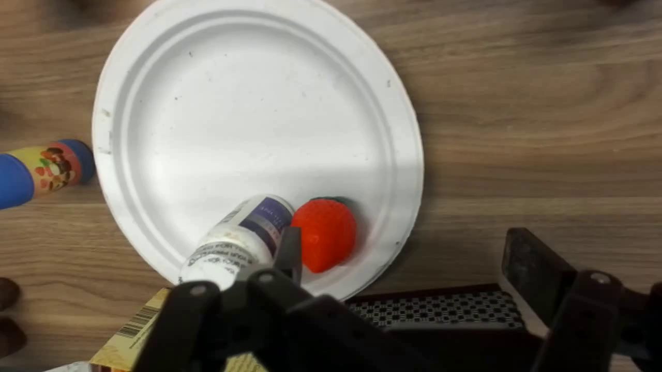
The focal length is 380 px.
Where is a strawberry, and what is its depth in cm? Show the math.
Pixel: (326, 235)
Opposite edges: (317, 199), (336, 265)
Size in the image = √((336 − 317)² + (265 − 199)²) = 69 px
Actual size ≈ 4.1 cm
Distance = focal length × actual size / size in the image = 380 × 4.1 / 69 = 22.6 cm
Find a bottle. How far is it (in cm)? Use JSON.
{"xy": [233, 243], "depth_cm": 19.3}
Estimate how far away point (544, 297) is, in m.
0.13
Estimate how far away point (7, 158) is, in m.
0.23
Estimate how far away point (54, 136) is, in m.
0.28
